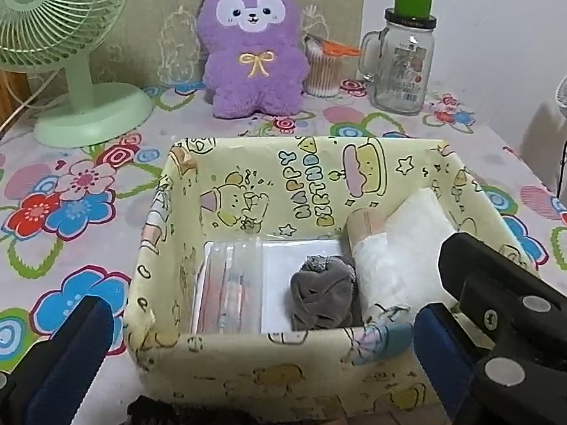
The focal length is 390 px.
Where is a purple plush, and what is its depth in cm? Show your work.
Pixel: (248, 23)
Edges: (205, 49), (299, 36)
Span in the image = √((299 - 205)² + (49 - 36)²) = 95 px
True span ≈ 12.6 cm
Depth = focal length × true span / span in the image = 390 × 12.6 / 95 = 51.7 cm
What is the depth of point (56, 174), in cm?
40.5
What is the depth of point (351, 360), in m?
0.146
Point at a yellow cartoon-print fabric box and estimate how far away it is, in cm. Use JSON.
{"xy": [233, 187], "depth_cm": 27.4}
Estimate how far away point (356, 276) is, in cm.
23.9
